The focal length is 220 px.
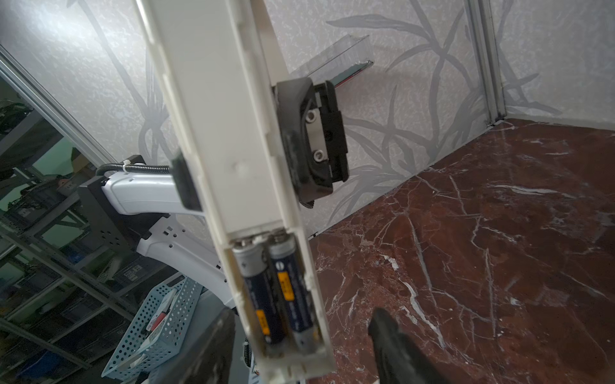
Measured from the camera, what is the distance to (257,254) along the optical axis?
0.233 ft

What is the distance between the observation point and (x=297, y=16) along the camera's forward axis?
530 millimetres

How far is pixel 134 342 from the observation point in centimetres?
70.5

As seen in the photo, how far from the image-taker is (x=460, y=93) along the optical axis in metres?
0.632

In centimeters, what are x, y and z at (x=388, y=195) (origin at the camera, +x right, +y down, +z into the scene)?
(25.8, 0.6, 62.6)

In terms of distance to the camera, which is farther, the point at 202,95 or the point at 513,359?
the point at 513,359

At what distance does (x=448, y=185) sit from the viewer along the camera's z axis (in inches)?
20.86

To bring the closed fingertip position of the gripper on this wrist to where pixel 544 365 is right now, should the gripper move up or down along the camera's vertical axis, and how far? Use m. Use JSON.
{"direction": "down", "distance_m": 0.135}

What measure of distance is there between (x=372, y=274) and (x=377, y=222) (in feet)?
0.490

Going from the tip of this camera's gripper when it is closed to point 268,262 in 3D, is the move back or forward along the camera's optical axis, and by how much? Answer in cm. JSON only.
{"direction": "back", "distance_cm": 1.8}

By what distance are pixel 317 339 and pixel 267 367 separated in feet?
0.071

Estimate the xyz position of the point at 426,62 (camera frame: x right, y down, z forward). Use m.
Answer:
(0.350, -0.337, 0.595)

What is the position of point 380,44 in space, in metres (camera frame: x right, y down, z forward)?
(0.213, -0.369, 0.569)

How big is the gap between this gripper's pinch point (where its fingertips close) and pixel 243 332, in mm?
545

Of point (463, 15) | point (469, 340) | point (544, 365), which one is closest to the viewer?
point (544, 365)

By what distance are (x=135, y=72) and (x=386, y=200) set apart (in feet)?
2.405

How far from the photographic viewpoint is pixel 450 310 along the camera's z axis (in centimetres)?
33.8

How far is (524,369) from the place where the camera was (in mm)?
255

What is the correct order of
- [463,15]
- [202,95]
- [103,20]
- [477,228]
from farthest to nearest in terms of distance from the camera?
[463,15]
[103,20]
[477,228]
[202,95]

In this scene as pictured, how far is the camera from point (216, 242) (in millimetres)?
71

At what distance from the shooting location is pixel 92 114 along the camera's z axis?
574mm

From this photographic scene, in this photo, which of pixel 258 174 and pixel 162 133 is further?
pixel 162 133

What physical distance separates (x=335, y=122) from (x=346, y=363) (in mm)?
387

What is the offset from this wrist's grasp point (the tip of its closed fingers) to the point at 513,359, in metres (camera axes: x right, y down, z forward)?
(0.266, 0.141, 0.172)

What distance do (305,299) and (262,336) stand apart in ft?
0.075

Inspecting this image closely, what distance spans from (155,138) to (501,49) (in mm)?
946

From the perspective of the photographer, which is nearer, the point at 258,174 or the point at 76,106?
the point at 258,174
